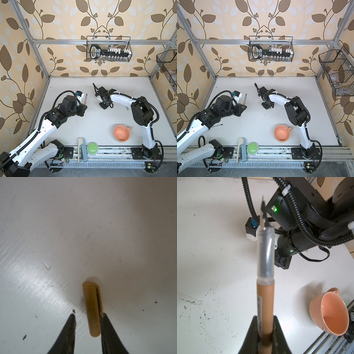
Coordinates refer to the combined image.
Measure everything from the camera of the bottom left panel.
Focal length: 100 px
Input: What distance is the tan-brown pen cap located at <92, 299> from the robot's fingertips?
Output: roughly 0.7 in
